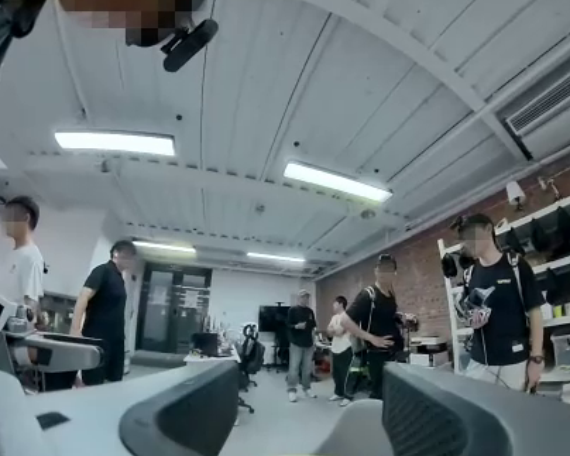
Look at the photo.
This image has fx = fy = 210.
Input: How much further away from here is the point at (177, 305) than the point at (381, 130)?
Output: about 3.00 meters
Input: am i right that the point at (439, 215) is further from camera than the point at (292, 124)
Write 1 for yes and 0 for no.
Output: 1
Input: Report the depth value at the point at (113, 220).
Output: about 3.48 meters
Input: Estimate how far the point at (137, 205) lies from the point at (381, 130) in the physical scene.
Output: about 3.70 meters
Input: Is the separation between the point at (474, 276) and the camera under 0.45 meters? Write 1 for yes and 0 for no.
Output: 0
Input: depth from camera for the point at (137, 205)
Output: about 3.30 meters
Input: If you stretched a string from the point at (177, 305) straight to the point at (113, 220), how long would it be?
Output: about 2.58 meters
